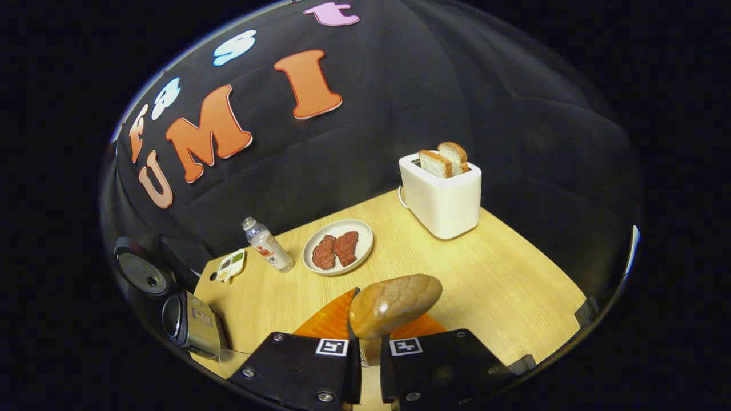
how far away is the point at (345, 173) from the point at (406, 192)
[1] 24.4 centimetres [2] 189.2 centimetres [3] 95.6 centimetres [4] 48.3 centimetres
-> [1] 24.4 centimetres
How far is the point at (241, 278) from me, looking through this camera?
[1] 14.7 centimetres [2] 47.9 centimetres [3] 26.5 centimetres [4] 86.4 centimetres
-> [2] 47.9 centimetres
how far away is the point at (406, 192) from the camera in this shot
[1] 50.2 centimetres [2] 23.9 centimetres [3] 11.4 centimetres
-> [1] 50.2 centimetres
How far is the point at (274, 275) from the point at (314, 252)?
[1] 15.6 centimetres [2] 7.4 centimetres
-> [1] 15.6 centimetres
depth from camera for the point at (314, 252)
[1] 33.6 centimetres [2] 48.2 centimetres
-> [2] 48.2 centimetres
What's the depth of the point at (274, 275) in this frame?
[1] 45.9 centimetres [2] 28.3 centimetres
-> [1] 45.9 centimetres
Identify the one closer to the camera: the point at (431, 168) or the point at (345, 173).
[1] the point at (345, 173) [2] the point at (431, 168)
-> [2] the point at (431, 168)
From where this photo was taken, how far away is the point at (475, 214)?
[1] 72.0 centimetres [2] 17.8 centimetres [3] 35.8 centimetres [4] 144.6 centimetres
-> [3] 35.8 centimetres
